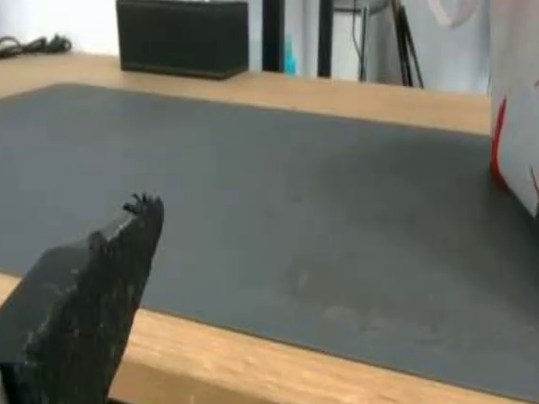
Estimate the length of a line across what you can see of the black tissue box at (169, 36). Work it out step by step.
True size: about 22.8 cm
Edges: (119, 34), (247, 41)
Size in the image = sqrt((247 - 119)^2 + (41 - 34)^2) = 128 px
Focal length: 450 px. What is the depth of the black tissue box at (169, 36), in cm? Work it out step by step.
Distance = focal length * true size / size in the image = 450 * 22.8 / 128 = 80.2 cm
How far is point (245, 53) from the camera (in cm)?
86.4
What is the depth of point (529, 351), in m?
0.256
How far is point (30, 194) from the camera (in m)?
0.382
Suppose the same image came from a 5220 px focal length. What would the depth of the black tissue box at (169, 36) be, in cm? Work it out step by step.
Distance = focal length * true size / size in the image = 5220 * 22.8 / 128 = 929.8 cm
